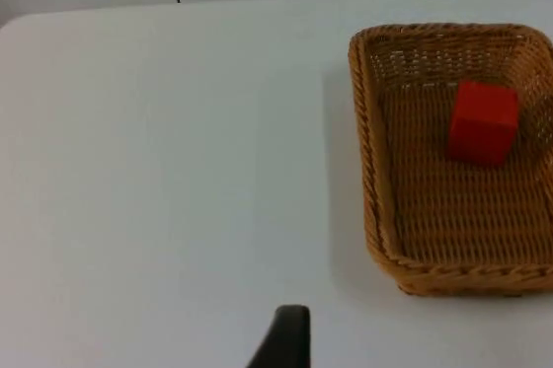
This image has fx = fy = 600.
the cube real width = 0.053 m
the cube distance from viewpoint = 0.496 m
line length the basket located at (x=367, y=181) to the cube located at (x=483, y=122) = 0.117 m
